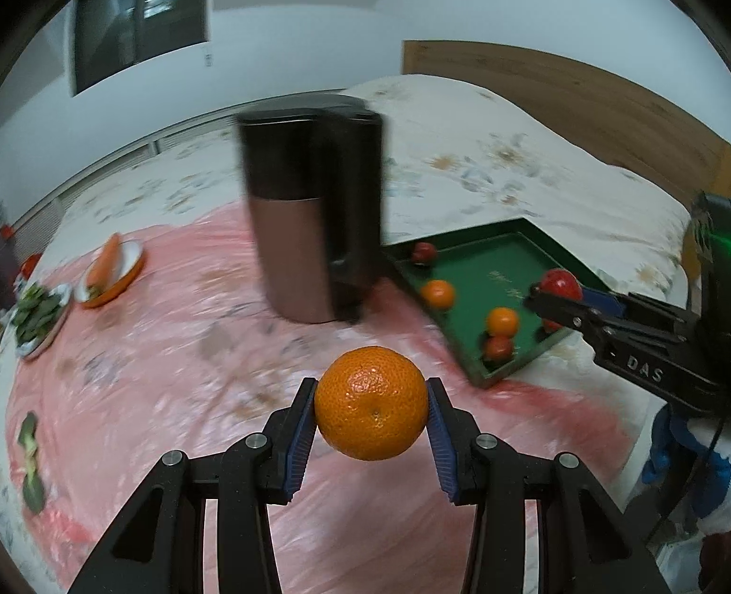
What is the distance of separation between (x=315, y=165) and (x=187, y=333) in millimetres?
246

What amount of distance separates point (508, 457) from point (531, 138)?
2.985 ft

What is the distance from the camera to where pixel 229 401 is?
9.56 inches

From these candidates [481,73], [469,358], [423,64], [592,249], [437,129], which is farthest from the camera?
[423,64]

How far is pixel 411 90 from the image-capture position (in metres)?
0.843

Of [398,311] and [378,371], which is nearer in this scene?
[378,371]

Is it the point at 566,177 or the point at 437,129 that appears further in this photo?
the point at 437,129

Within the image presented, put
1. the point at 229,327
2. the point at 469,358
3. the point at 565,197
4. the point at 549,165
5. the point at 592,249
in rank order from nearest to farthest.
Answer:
the point at 469,358 < the point at 229,327 < the point at 592,249 < the point at 565,197 < the point at 549,165

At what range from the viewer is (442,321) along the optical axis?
288 millimetres

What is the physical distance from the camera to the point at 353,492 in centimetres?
18.1

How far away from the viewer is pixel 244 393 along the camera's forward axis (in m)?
0.251

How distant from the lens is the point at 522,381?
261 millimetres

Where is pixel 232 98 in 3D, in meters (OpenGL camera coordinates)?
(-0.852, 1.285, -1.393)

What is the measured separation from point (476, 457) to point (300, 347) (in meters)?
0.257

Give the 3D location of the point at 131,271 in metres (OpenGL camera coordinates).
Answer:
(-0.399, 0.049, -0.376)

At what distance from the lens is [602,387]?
244mm

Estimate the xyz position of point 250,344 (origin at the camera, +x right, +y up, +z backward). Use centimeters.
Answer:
(-12.6, -5.1, -29.9)

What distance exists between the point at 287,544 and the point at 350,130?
0.947 ft

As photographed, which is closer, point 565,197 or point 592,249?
point 592,249

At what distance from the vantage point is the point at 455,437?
7.3 cm

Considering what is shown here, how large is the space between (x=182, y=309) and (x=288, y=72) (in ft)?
6.258

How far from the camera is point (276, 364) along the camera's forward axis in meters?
0.280

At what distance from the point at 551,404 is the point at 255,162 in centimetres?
34.5
